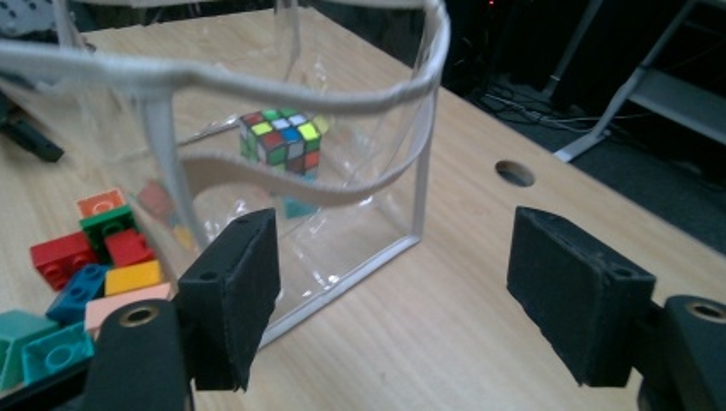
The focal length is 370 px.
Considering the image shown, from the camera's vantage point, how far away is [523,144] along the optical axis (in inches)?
19.50

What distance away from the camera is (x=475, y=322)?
297 millimetres

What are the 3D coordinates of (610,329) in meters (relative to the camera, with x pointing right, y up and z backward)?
(0.045, -0.022, -0.068)

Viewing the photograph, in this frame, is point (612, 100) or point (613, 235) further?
point (612, 100)

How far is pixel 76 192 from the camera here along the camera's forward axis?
327 millimetres

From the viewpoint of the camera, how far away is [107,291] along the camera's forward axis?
0.777 feet

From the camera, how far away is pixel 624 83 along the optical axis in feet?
5.883

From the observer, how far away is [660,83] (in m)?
1.579

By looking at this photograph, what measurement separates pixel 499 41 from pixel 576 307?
172.0 cm

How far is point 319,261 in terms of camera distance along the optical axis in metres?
0.315

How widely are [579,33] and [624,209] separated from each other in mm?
1917

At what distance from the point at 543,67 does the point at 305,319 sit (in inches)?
89.34

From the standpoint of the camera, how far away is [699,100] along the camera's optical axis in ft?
4.951

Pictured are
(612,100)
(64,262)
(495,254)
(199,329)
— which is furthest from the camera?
(612,100)

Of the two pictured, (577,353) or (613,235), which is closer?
(577,353)

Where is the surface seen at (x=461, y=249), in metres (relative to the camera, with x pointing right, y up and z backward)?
(0.093, -0.040, -0.349)

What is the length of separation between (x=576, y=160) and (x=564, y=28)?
0.760 meters
